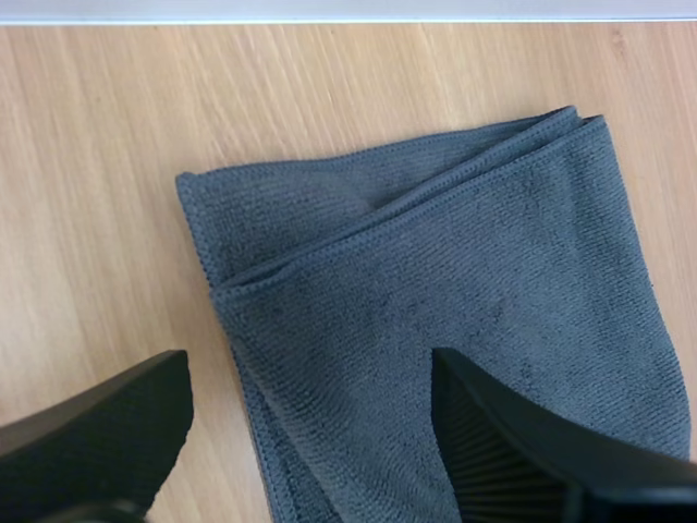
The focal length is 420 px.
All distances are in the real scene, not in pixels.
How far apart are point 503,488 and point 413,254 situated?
101 mm

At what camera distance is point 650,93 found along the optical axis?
240 millimetres

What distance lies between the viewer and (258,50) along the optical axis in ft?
0.491

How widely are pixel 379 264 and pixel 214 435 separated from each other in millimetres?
81

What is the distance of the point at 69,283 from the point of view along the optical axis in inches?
4.91

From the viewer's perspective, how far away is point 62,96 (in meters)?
0.125

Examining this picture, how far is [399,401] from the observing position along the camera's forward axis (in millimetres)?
159

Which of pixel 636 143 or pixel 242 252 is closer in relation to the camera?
pixel 242 252

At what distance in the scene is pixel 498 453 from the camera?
0.072m

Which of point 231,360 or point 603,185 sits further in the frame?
point 603,185

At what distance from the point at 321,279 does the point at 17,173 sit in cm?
9.5

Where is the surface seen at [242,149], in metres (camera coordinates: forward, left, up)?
(0.146, 0.039, 0.038)

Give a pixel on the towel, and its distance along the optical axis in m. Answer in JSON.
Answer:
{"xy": [457, 283], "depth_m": 0.172}

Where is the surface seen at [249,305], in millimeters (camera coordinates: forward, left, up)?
(138, 35, -15)

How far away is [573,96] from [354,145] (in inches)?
5.06

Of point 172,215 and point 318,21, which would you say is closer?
point 172,215

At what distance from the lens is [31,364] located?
12.0 centimetres

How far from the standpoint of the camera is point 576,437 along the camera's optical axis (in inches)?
2.59
